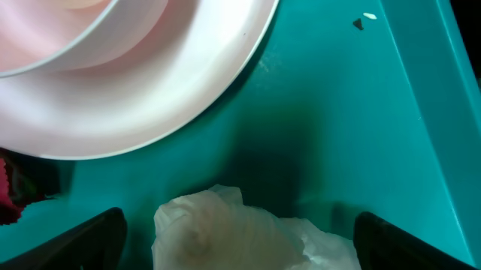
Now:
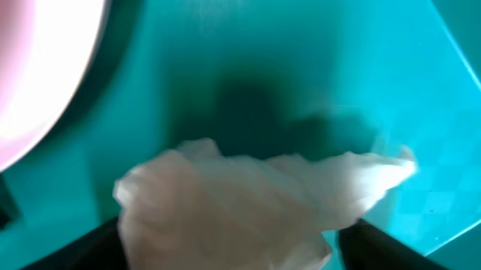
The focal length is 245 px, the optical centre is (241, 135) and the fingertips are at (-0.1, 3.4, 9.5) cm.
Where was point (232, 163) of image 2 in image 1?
[253, 211]
